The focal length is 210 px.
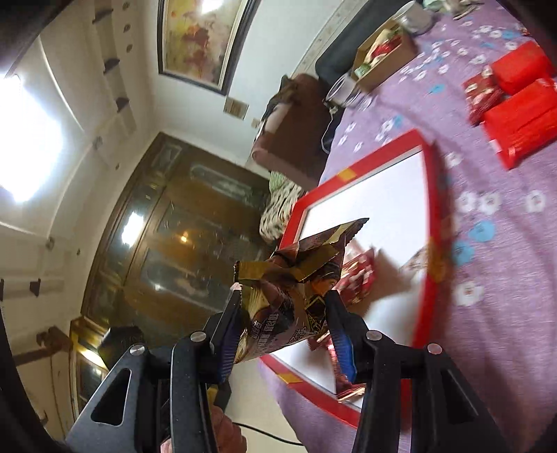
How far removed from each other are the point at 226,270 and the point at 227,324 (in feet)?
10.034

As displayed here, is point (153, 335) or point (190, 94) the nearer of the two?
point (190, 94)

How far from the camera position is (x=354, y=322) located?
0.085m

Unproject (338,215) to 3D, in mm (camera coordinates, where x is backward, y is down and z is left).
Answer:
(-285, -34, -74)

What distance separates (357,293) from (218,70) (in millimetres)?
2439

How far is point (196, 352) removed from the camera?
6.6 centimetres

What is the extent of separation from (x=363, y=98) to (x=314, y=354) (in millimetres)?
458

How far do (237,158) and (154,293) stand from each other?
7.999 feet

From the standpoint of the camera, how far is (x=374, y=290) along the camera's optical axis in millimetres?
175

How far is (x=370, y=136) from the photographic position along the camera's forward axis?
0.966 feet

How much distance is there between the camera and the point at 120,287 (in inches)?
94.69

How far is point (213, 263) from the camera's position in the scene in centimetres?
295.6

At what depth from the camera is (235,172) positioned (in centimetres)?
325.3

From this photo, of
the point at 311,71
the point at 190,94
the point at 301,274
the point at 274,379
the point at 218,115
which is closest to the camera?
the point at 301,274

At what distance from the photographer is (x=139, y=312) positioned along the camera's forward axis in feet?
8.096

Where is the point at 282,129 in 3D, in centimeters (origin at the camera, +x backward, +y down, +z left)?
(-127.3, -72.6, 1.2)

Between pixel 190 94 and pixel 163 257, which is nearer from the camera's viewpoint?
pixel 190 94

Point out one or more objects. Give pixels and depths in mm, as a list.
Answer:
- gold-brown snack bag (296, 289): 106 mm
